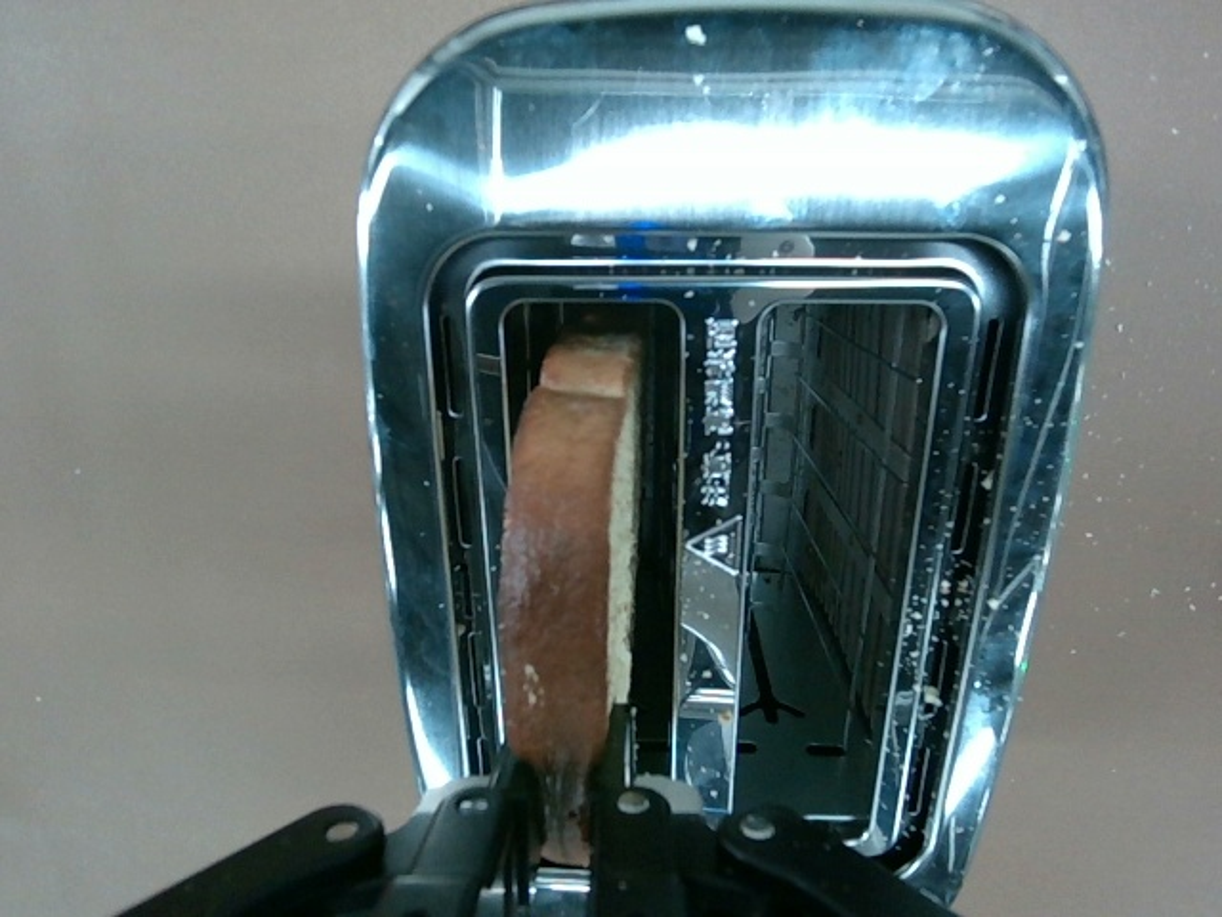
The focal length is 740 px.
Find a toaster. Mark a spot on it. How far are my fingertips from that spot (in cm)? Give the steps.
Where the fingertips would meet: at (570, 746), depth: about 16.4 cm
Toaster: at (833, 205), depth: about 13.6 cm
Forward = object depth - fingertip depth = 13.6 - 16.4 = -2.8 cm
Right of the fingertips: about 5.0 cm
Down from the fingertips: about -11.0 cm
Straight-line distance = sqrt(forward^2 + right^2 + down^2) = sqrt((-2.8)^2 + 5.0^2 + (-11.0)^2) = 12.4 cm
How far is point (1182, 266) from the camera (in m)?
0.310
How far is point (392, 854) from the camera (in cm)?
11.0
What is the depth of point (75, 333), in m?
0.336
